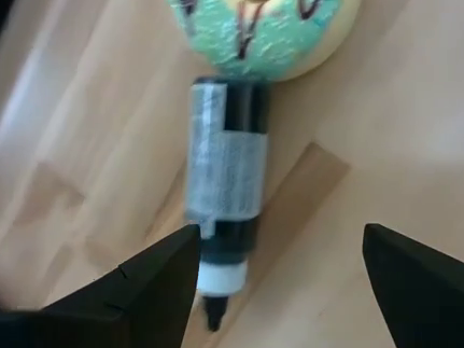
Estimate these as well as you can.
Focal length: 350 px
Prompt: find the forward offset of the green-frosted donut near (255, 22) from the fingertips along the approach axis
Use a full sentence.
Response: The green-frosted donut near (255, 22) lies ahead of the gripper tips, along the gripper axis, by 5.2 cm.

Prompt: How far forward, along the gripper's axis, is the white label near (223, 198) from the tips of the jaws? Use a full sentence.
Response: Measured along the approach axis, the fingertips are short of the white label near (223, 198) by 3.8 cm.

Prompt: Which horizontal and vertical shift centers the end effector on the green-frosted donut near (255, 22)? Use a full sentence.
Response: For the TCP to aim directly at the green-frosted donut near (255, 22), the required in-plane correction is 0.9 cm left and 6.5 cm up.

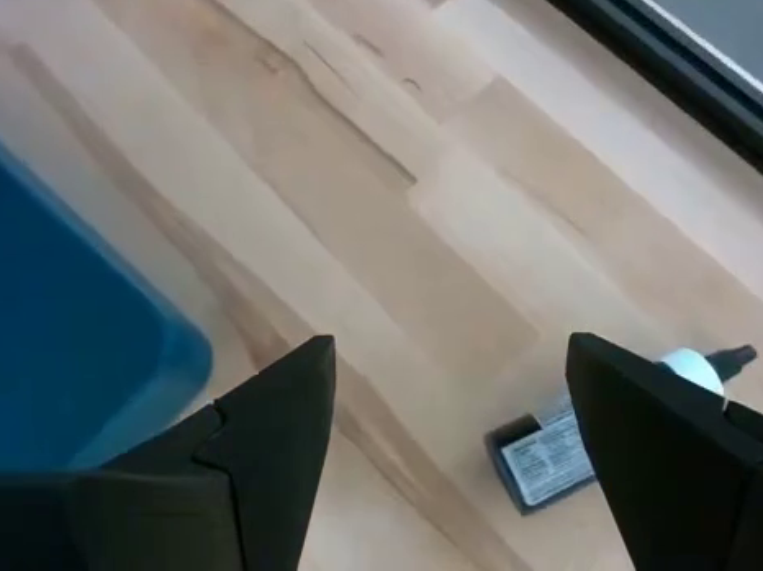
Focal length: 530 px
Prompt: find the forward offset of the small bottle near (549, 458) from the fingertips along the approach axis
Use a full sentence.
Response: The small bottle near (549, 458) lies ahead of the gripper tips, along the gripper axis, by 6.9 cm.

Prompt: Which horizontal and vertical shift centers the end effector on the small bottle near (549, 458)? Use a full sentence.
Response: For the TCP to aim directly at the small bottle near (549, 458), the required in-plane correction is 4.1 cm right and 8.2 cm down.

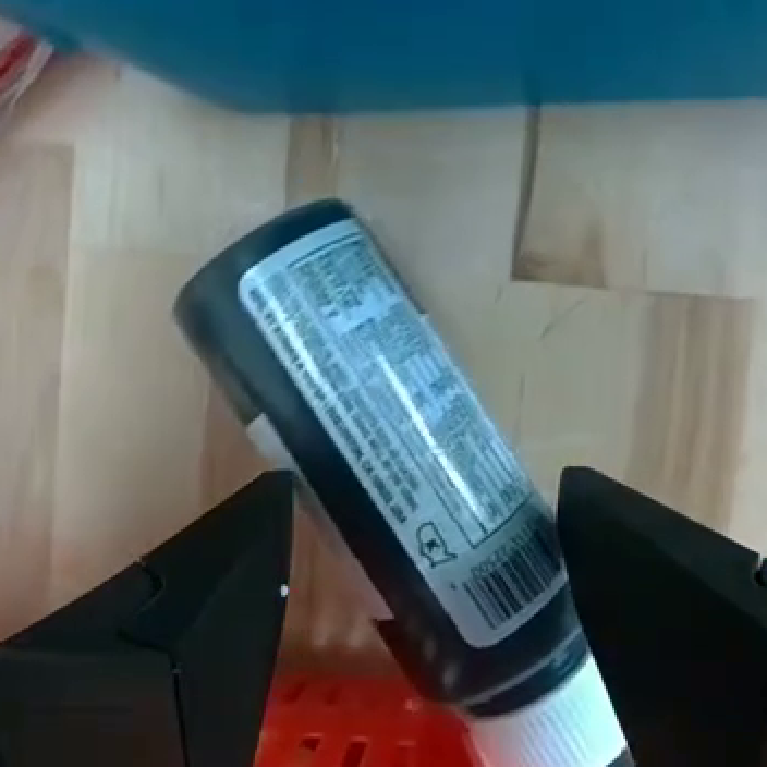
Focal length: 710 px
Prompt: Which horizontal and vertical shift centers the end effector on the white label near (378, 445)? Use a full sentence.
Response: For the TCP to aim directly at the white label near (378, 445), the required in-plane correction is 1.0 cm left and 1.5 cm up.

